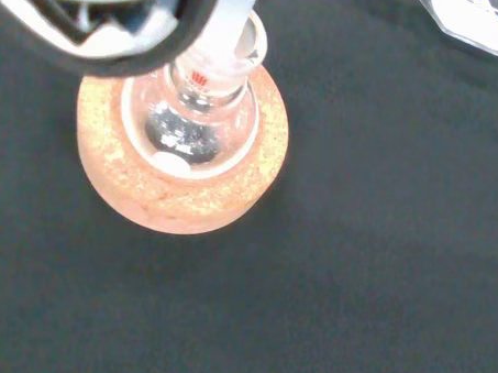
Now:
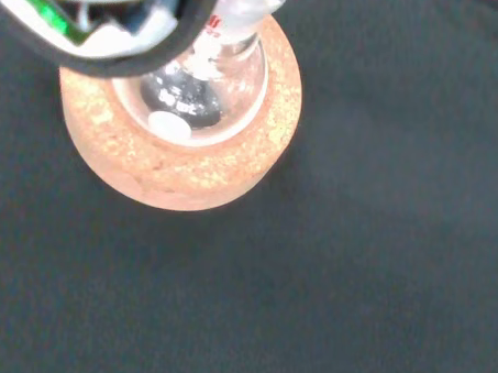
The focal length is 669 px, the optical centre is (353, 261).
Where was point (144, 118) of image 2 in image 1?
[150, 156]
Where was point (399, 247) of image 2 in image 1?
[376, 265]
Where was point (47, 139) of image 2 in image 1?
[64, 171]
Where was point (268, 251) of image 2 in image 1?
[258, 269]
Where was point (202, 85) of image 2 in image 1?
[200, 128]
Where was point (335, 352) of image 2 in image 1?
[318, 359]
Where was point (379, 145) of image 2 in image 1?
[358, 174]
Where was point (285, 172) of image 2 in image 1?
[273, 199]
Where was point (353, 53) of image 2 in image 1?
[334, 92]
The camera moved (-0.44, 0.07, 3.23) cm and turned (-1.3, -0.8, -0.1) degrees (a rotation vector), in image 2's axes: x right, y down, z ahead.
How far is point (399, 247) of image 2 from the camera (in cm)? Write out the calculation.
In image 1: (376, 265)
Lens distortion: small
Corrected for the turn = (376, 265) rotated by (1.3, 0.8, 0.1) degrees = (385, 250)
Shift in x = 385 - 399 = -14 px
Pixels from centre = 385 - 353 = 32 px
Depth = (focal length * move right - pixels from centre * move ahead) / shift = (669 * (-0.44) - 32 * 3.23) / (-14) = (-294.36 - 103.36) / (-14) = -397.72 / (-14) = 28.4 cm
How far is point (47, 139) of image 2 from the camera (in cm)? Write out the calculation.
In image 1: (64, 171)
Lens distortion: small
Corrected for the turn = (64, 171) rotated by (1.3, 0.8, 0.1) degrees = (74, 156)
Shift in x = 74 - 47 = 27 px
Pixels from centre = 74 - 353 = -279 px
Depth = (focal length * move right - pixels from centre * move ahead) / shift = (669 * (-0.44) - (-279) * 3.23) / 27 = (-294.36 - (-901.17)) / 27 = 606.81 / 27 = 22.5 cm
